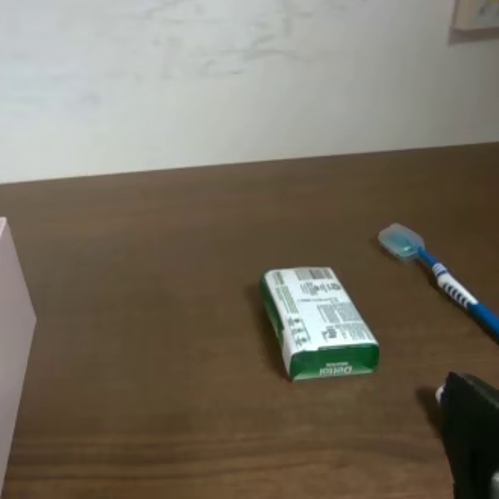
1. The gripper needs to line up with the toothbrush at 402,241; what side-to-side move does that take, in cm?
18.8 to the right
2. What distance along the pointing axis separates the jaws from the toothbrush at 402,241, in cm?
30.5
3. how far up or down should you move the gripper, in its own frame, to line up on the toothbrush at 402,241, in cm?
11.7 down
